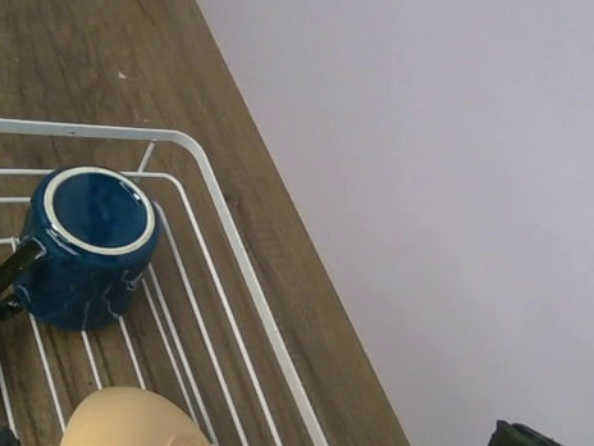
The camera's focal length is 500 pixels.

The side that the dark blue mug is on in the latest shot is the left.
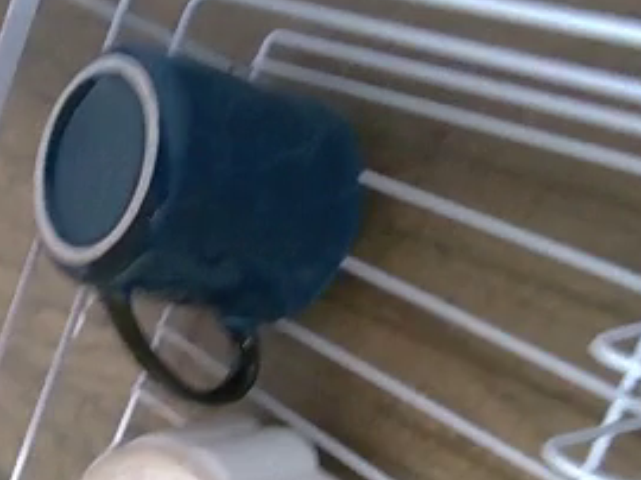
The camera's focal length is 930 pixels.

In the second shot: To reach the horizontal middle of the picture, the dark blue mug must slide right.
